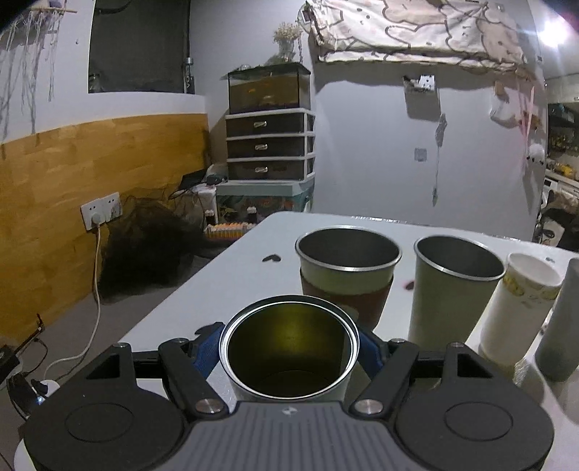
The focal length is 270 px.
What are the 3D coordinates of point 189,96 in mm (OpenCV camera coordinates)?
(-474, -805, 1049)

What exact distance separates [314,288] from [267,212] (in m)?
0.836

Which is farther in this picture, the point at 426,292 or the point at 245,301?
the point at 245,301

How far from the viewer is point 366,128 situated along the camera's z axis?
1.011m

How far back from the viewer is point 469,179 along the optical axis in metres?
0.939

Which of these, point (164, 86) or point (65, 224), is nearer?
point (65, 224)

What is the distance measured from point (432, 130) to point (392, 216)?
438mm

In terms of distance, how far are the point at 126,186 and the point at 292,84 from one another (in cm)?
71.8

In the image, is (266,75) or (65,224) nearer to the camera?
(65,224)

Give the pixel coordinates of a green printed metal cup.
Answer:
(289, 348)

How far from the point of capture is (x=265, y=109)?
92.4 centimetres

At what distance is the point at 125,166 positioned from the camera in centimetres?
80.0

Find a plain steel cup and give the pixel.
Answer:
(452, 282)

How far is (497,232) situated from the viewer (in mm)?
973

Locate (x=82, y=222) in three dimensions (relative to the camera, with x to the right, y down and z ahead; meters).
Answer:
(-0.654, -0.137, 0.667)

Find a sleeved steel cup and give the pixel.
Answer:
(347, 268)

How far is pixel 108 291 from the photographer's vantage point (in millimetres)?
704

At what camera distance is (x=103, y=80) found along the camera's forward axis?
0.635m

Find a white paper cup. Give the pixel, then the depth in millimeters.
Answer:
(518, 308), 166 millimeters

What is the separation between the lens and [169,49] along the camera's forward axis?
2.970 ft

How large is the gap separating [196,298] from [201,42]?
4.628 feet
